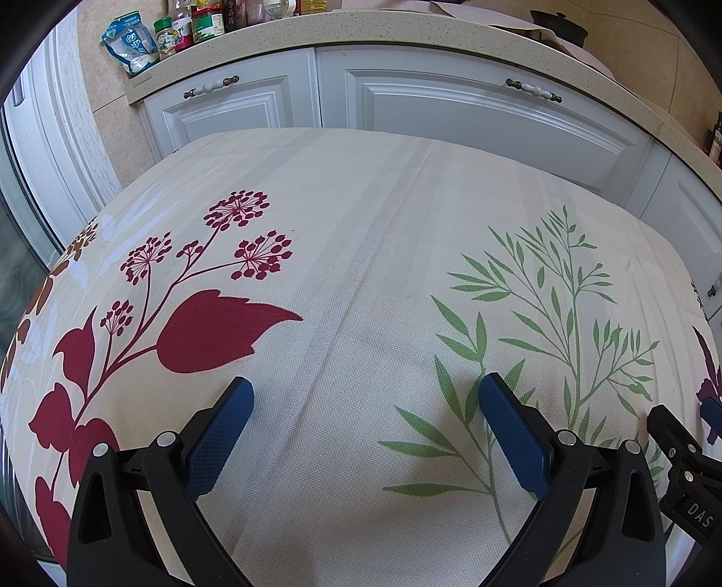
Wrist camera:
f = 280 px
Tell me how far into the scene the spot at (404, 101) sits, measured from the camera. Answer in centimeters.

39.2 cm.

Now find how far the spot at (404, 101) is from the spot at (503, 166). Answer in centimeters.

27.7 cm.

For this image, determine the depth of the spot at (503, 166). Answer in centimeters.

23.5 cm.

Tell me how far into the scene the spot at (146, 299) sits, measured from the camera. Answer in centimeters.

14.0 cm.

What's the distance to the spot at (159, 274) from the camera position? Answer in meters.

0.152 m.

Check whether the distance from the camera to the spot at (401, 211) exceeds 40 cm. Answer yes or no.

No.

